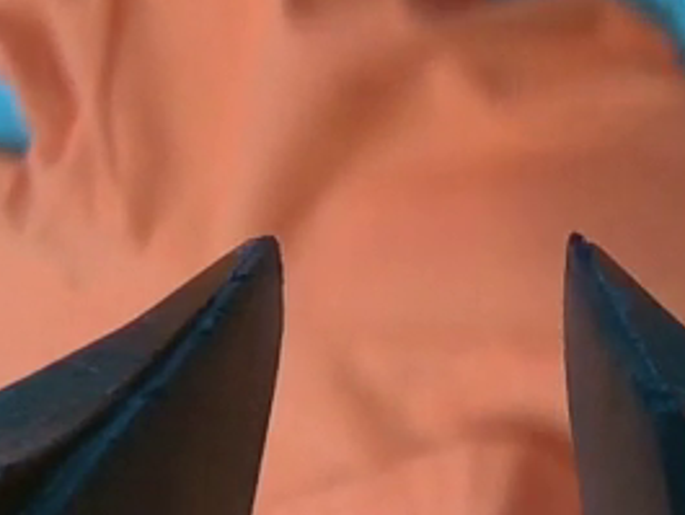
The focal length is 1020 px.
Which is the more faraway one, the point at (246, 102) or the point at (27, 73)? Checking the point at (246, 102) against the point at (27, 73), the farther from the camera turns out to be the point at (27, 73).
Which is closer: the point at (647, 485), the point at (456, 288)? Measured from the camera, the closer of the point at (647, 485) and the point at (456, 288) is the point at (647, 485).
Please estimate how far the point at (246, 102) lies from the point at (27, 73). I need it in inches. The actual distance between the point at (246, 102) and the point at (27, 73) is close to 2.5 inches.
Which would the camera see as farther away: the point at (115, 342) or the point at (557, 438)? Of the point at (115, 342) and the point at (557, 438), the camera is farther from the point at (557, 438).
What's the camera depth reading for the point at (58, 213) in inches? The point at (58, 213) appears at a camera distance of 10.4 inches.
What's the as-the-crow-flies distance from the point at (58, 213) to the point at (557, 438) in inches? Taking depth into account, the point at (58, 213) and the point at (557, 438) are 5.4 inches apart.
